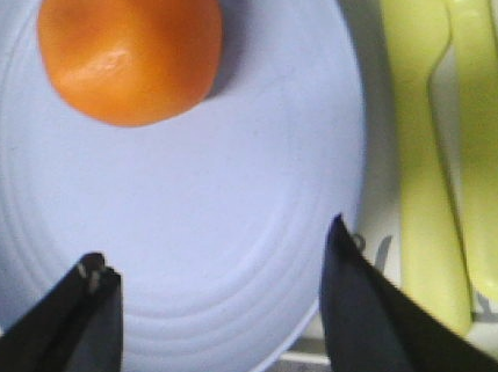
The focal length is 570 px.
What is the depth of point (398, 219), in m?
0.21
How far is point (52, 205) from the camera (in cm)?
30.0
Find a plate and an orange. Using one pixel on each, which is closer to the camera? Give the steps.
Plate: pixel (210, 203), depth ≈ 24.7 cm
Orange: pixel (130, 21), depth ≈ 18.9 cm
Depths: 18.9 < 24.7
Closer to the camera: orange
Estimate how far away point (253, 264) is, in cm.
23.6
